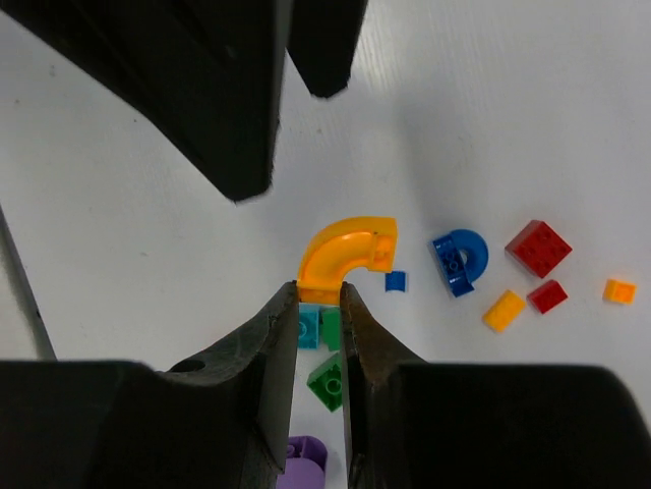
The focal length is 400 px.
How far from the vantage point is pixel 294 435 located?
13.73 inches

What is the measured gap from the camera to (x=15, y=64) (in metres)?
0.32

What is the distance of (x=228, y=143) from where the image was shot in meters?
0.09

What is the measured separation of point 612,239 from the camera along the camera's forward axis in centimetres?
31.1

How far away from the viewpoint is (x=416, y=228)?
319 mm

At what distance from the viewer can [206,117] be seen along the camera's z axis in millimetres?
83

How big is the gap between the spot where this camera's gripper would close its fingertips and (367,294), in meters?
0.18

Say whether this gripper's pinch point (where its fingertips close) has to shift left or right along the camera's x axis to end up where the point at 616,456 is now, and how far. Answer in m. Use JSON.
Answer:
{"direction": "right", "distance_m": 0.026}

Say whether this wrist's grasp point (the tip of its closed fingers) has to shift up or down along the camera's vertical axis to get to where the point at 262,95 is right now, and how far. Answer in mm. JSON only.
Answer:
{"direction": "up", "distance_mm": 46}

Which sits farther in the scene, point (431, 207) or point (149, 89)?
point (431, 207)

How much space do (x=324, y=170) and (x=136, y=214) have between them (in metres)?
0.16

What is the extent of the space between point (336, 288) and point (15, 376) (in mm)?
107

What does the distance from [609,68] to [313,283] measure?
302 millimetres

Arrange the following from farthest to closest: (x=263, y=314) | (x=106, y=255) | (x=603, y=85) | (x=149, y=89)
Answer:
(x=106, y=255) → (x=603, y=85) → (x=263, y=314) → (x=149, y=89)

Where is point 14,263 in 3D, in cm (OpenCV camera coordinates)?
(-27.9, 1.8, 34.5)

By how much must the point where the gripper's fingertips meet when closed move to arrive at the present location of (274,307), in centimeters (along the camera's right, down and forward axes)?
(-1.2, 0.1, -3.2)

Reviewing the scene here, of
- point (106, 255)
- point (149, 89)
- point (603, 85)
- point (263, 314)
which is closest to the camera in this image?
point (149, 89)

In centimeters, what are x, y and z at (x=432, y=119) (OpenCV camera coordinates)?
(7.7, -9.5, 30.8)

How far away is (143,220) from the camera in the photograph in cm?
33.3

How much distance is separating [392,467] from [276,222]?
291 millimetres

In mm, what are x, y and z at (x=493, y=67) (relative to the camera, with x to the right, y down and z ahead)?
(121, -132, 300)

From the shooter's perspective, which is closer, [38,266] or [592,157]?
[592,157]

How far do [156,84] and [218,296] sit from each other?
276 mm

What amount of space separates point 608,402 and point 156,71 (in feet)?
0.28

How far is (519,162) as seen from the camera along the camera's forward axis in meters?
0.31

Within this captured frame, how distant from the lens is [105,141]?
0.33 meters

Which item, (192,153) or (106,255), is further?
(106,255)
